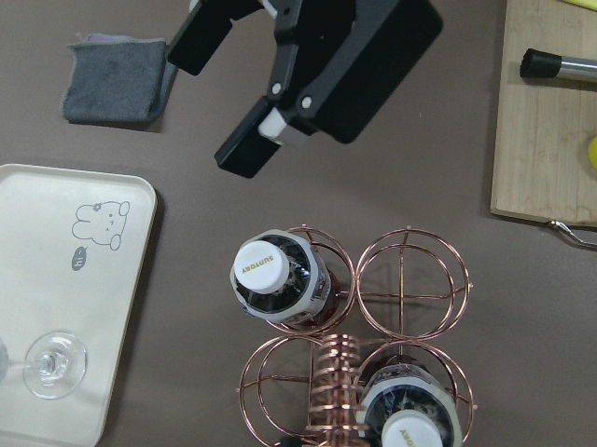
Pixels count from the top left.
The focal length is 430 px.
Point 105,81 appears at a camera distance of 557mm.
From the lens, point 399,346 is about 441mm away.
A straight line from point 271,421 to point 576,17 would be 601mm long.
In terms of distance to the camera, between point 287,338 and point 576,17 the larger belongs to point 576,17.
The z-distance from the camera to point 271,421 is 434mm.
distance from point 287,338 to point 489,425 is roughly 214mm
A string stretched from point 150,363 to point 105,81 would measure 358mm.
